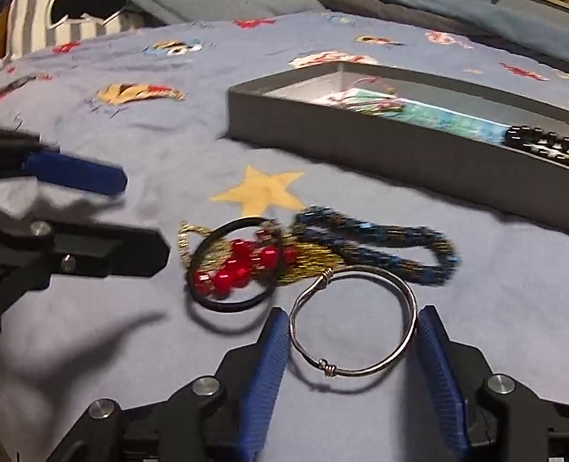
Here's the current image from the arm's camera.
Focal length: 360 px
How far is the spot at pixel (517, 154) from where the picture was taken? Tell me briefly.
Around 15.1 centimeters.
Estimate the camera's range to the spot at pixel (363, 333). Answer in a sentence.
The depth is 12.6 centimeters.
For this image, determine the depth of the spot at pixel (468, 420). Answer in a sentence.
It's 6.1 centimeters away.
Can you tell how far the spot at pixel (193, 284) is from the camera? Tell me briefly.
Estimated at 14.6 centimeters.
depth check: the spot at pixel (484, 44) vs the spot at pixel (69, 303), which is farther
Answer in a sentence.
The farther one is the spot at pixel (484, 44).
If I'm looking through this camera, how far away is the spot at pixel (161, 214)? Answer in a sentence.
It's about 19.0 centimeters away.
